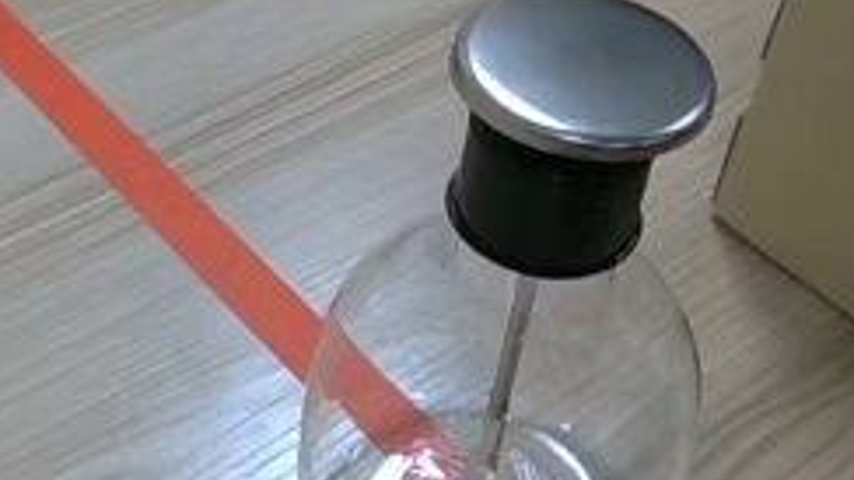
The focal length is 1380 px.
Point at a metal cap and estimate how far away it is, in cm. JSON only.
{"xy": [582, 75], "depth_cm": 25.2}
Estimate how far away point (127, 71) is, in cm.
48.7
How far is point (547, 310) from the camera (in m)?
0.28
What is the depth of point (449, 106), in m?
0.48
